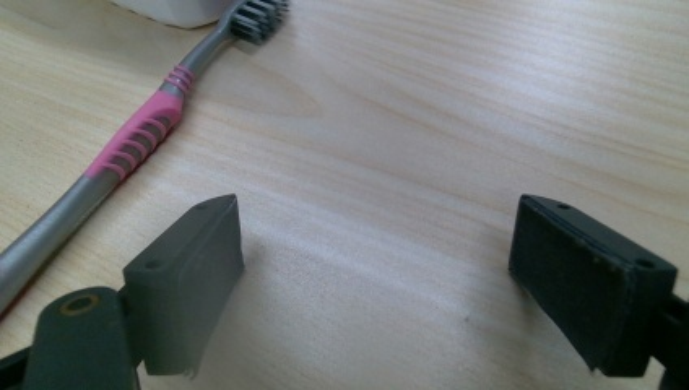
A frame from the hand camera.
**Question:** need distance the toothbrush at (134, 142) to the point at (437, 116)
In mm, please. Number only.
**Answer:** 106

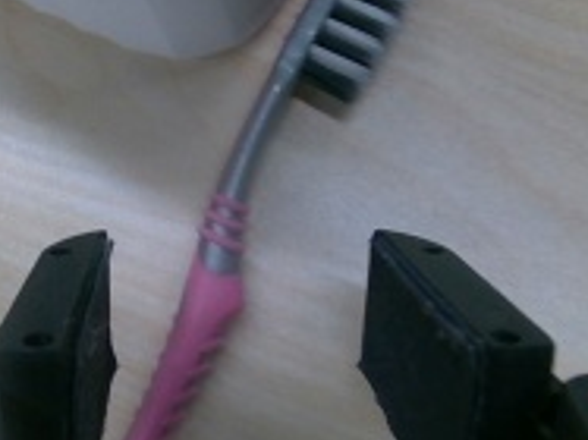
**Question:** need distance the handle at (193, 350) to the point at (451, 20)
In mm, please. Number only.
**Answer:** 82

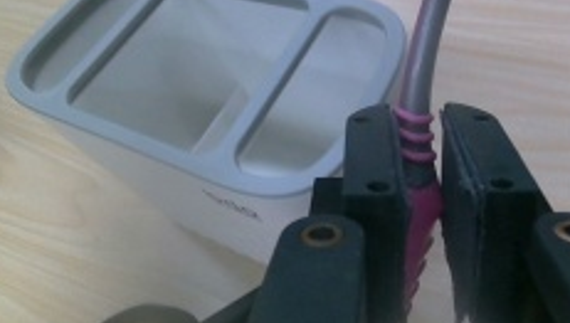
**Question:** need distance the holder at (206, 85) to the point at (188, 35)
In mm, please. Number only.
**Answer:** 38

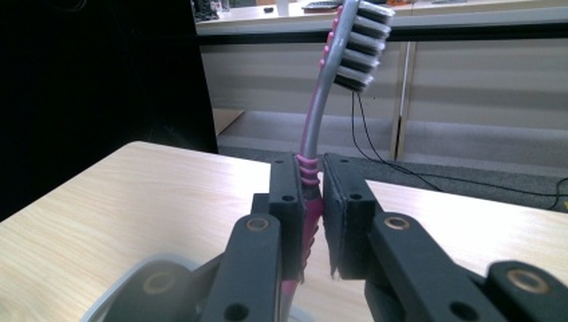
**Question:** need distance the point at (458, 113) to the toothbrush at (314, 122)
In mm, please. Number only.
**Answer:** 1473

